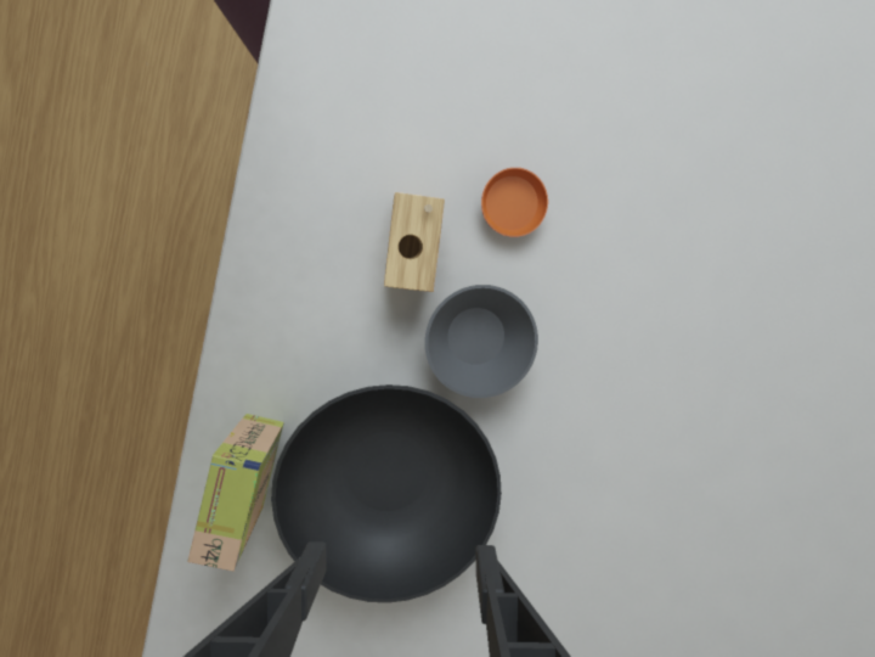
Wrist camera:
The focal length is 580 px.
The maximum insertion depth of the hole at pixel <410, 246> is 3.3 centimetres.
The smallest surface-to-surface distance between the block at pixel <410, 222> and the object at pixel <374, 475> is 6.8 centimetres.
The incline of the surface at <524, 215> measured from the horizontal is 1 deg.
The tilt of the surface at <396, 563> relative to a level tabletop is 52 deg.
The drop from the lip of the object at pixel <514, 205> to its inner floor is 1.1 centimetres.
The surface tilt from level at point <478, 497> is 56 deg.
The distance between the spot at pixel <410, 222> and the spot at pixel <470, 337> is 10.9 centimetres.
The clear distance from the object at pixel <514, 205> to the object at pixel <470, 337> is 4.3 centimetres.
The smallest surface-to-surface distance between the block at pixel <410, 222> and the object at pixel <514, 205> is 3.1 centimetres.
